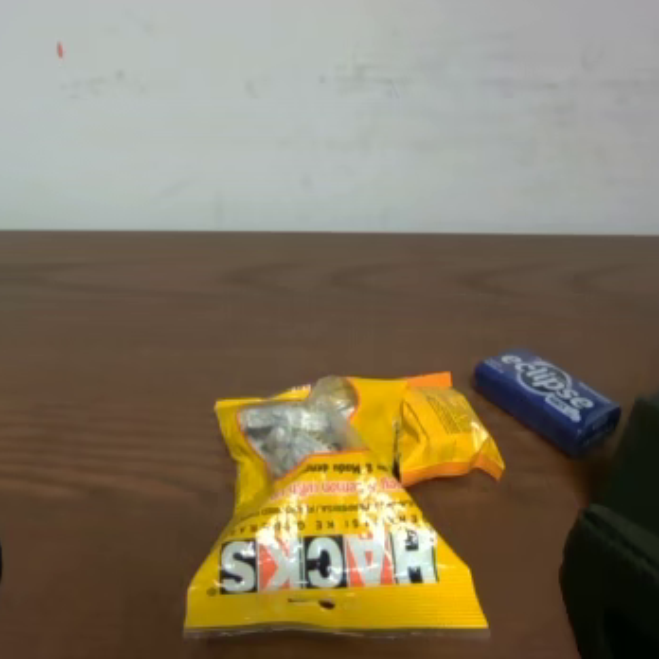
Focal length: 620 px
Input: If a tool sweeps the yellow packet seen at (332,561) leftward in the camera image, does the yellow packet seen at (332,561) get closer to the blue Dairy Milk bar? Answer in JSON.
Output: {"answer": "no"}
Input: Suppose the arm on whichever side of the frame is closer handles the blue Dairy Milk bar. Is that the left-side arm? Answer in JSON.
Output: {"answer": "no"}
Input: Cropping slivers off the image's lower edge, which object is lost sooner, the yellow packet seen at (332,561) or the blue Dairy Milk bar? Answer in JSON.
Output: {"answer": "the yellow packet"}
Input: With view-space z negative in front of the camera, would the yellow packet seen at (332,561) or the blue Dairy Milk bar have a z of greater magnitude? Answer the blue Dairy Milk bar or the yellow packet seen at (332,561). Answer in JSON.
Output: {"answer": "the blue Dairy Milk bar"}
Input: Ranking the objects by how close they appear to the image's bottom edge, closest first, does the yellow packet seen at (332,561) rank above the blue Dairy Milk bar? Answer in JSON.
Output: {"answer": "yes"}
